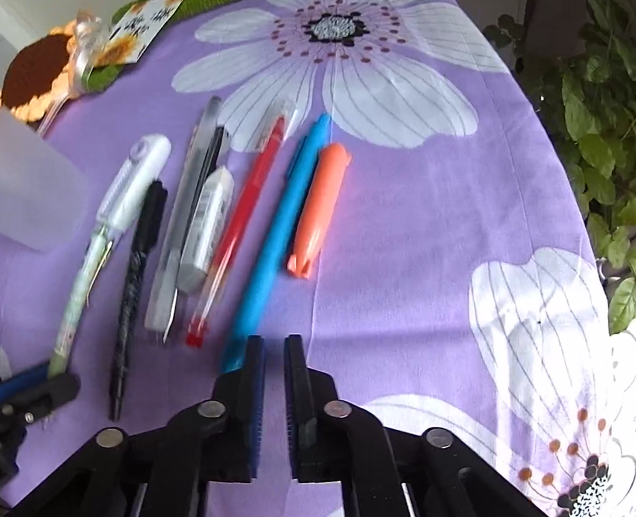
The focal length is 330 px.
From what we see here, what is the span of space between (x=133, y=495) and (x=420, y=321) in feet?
0.380

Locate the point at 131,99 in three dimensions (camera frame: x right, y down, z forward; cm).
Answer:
(-15.8, -14.1, 23.1)

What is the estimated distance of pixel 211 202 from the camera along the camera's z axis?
0.152m

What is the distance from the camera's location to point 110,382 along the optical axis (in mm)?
144

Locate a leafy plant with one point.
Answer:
(628, 133)

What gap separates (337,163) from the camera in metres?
0.154

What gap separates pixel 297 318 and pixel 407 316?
46 millimetres

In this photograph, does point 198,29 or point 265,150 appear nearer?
point 265,150

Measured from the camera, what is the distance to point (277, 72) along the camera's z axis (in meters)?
0.199

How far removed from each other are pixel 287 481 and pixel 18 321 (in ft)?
0.759

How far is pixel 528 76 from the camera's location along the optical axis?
14.95 inches

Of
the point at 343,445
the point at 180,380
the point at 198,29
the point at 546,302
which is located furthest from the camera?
the point at 198,29

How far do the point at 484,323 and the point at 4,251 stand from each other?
1.236ft

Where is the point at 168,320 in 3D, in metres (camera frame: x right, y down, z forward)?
(-0.066, 0.028, 0.135)

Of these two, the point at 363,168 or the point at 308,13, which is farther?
the point at 308,13

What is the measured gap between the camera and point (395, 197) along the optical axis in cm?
15.0

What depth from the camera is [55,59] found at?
235 mm

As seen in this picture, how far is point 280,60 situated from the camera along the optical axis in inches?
8.02
